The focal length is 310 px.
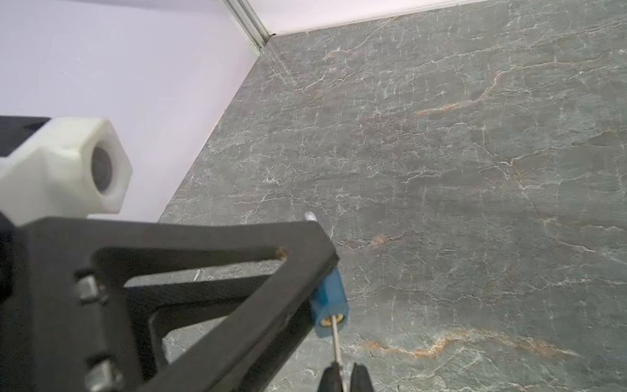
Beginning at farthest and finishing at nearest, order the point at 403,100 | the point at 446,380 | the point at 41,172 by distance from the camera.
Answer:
1. the point at 403,100
2. the point at 446,380
3. the point at 41,172

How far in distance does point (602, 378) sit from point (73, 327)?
0.297 metres

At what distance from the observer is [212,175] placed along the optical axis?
56.2 cm

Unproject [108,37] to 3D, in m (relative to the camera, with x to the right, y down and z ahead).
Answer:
(-0.324, -0.236, 0.543)

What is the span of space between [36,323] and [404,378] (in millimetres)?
265

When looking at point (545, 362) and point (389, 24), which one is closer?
point (545, 362)

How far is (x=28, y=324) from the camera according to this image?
0.070m

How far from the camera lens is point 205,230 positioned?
0.326 feet

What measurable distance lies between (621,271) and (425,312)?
0.501 feet

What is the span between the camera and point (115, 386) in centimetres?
6.7

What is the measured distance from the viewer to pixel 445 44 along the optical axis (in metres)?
0.428

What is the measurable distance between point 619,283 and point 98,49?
2.318 ft

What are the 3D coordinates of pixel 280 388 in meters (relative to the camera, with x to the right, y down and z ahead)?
(-0.031, 0.182, 0.316)

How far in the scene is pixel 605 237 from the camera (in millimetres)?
233

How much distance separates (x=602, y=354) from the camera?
202 millimetres

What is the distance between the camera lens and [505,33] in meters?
0.384

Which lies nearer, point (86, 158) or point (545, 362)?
point (86, 158)

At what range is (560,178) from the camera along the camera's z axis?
27.1 cm

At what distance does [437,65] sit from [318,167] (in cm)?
20.8

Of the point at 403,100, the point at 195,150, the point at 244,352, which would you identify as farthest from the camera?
the point at 195,150

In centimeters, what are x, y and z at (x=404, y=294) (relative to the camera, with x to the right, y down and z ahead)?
(8.9, 9.0, 29.5)

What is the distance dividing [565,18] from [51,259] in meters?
0.497

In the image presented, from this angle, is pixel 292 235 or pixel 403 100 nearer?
pixel 292 235
